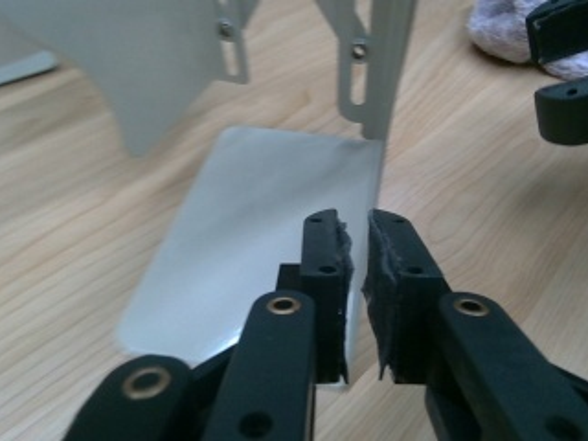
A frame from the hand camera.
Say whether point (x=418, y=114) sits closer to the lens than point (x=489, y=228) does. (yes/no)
no
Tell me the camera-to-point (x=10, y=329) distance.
15.0 centimeters
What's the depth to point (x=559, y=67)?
25.8 centimeters
